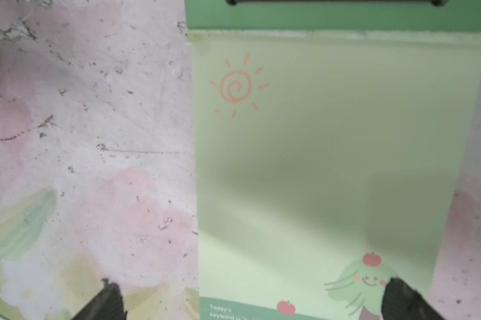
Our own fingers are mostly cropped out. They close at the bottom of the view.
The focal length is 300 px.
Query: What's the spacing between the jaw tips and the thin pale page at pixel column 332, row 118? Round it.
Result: 6 cm
